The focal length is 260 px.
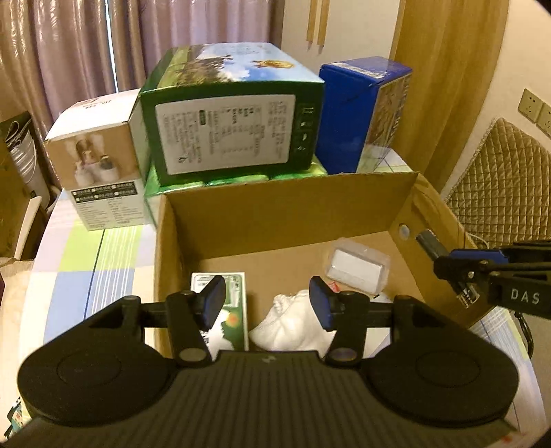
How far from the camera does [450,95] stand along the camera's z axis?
0.560 m

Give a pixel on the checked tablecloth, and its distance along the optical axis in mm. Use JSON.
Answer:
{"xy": [96, 262], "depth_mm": 326}

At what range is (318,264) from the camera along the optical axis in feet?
1.167

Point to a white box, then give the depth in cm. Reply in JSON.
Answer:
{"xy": [100, 162], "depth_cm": 28.1}

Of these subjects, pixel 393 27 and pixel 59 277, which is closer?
pixel 59 277

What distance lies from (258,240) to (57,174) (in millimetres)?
307

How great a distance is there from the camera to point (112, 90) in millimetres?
969

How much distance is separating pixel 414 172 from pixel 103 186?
1.429 feet

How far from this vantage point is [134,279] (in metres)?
0.318

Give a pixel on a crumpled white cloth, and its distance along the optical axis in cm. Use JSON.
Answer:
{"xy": [293, 327], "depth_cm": 24.6}

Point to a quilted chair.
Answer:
(499, 179)

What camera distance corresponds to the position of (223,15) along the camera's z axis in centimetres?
91.4

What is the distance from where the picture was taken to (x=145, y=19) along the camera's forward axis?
0.799 meters

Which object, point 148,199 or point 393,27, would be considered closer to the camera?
point 148,199

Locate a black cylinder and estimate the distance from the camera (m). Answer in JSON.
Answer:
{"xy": [427, 241], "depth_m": 0.192}

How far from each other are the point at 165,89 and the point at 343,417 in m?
0.276

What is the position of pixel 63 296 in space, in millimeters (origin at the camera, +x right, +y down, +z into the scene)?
(-304, 116, 277)

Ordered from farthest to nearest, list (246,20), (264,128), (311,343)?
(246,20) → (264,128) → (311,343)

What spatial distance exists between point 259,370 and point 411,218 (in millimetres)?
361

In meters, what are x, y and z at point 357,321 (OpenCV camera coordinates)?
(0.030, 0.034, 0.078)

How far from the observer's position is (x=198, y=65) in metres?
0.276

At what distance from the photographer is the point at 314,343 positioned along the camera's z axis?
253 millimetres

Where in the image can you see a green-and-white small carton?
(229, 310)
